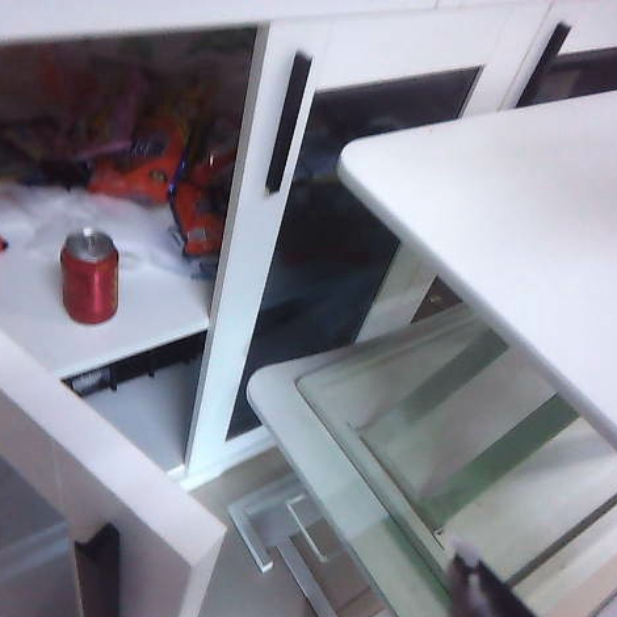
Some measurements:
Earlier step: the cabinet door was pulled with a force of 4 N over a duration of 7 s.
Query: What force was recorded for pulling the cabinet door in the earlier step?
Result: The recorded pulling force was 4 N.
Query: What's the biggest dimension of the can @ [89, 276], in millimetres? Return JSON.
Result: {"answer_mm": 120}
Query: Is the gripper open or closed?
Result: The state of the gripper cannot be determined, as only a small, blurred dark part is visible at the bottom edge.
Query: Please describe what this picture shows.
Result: The picture shows a white cabinet with black handles and an open door, revealing a red can and assorted colourful packages on a shelf, beside a white tabletop and a pale surface beneath it.
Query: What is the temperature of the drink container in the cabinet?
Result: Cannot be determined from the photo.
